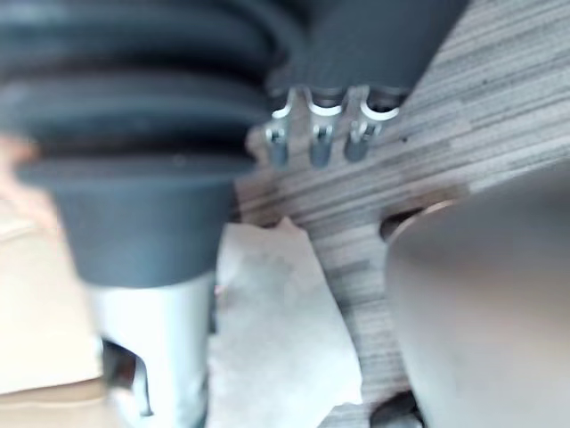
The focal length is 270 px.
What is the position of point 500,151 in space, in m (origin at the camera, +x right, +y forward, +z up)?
(0.428, 0.511, 0.141)

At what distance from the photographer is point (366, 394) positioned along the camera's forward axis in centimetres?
53.3

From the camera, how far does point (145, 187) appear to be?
6.3cm

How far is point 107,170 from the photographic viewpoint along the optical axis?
2.40 inches

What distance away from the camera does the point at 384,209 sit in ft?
1.859

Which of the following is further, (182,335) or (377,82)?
(182,335)

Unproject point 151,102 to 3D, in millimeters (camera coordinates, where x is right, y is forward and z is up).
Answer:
(-26, 56, 26)

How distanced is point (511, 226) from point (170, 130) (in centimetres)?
15.3

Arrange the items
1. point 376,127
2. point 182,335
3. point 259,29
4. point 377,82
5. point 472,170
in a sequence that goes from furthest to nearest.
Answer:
1. point 472,170
2. point 376,127
3. point 182,335
4. point 377,82
5. point 259,29

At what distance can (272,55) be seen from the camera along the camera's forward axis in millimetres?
63

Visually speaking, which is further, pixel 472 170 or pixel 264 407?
pixel 472 170

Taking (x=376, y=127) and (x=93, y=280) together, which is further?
(x=376, y=127)

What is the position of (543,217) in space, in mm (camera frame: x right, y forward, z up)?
(119, 118, 3)

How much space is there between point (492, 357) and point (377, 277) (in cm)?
45.7

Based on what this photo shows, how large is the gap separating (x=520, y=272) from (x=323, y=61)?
0.119 m

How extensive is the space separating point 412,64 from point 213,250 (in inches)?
3.24

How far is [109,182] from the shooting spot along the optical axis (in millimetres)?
64

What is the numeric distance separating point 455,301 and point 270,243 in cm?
31.5

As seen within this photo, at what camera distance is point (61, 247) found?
1.079 ft

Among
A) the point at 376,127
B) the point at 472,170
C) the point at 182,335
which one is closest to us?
the point at 182,335

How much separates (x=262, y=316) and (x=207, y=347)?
0.245m

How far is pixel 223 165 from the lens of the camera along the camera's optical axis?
0.069 m

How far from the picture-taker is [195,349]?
0.116 m
